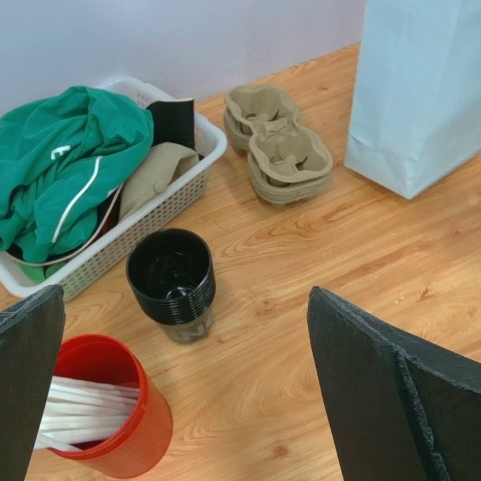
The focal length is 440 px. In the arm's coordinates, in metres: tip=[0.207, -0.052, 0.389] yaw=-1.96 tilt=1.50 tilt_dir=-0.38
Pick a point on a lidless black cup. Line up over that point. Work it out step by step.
Lidless black cup: pixel (170, 262)
Spot straight below the gripper: (242, 471)
Offset right in the image ≈ -0.062 m
Offset up in the image ≈ 0.202 m
Image right, in the arm's axes = (cos(yaw), sin(yaw)) = (cos(-1.96), sin(-1.96)) = (-0.379, -0.925)
Image up, in the arm's axes = (-sin(yaw), cos(yaw)) = (0.925, -0.379)
Move = offset right · image right + offset up · image up = -0.062 · (-0.379, -0.925) + 0.202 · (0.925, -0.379) = (0.210, -0.019) m
Target = tip + move = (0.207, -0.052) + (0.210, -0.019) = (0.417, -0.071) m
Length of the move = √(0.210² + (-0.019)²) = 0.211 m
Lined up before moving (within 0.02 m)? 0.211 ≥ 0.02, so no
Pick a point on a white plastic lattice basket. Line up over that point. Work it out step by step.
White plastic lattice basket: pixel (111, 248)
Spot straight below the gripper: (242, 471)
Offset right in the image ≈ -0.149 m
Offset up in the image ≈ 0.253 m
Image right, in the arm's axes = (cos(yaw), sin(yaw)) = (cos(-1.96), sin(-1.96)) = (-0.379, -0.925)
Image up, in the arm's axes = (-sin(yaw), cos(yaw)) = (0.925, -0.379)
Move = offset right · image right + offset up · image up = -0.149 · (-0.379, -0.925) + 0.253 · (0.925, -0.379) = (0.290, 0.042) m
Target = tip + move = (0.207, -0.052) + (0.290, 0.042) = (0.497, -0.010) m
Length of the move = √(0.290² + 0.042²) = 0.293 m
Lined up before moving (within 0.02 m)? 0.293 ≥ 0.02, so no
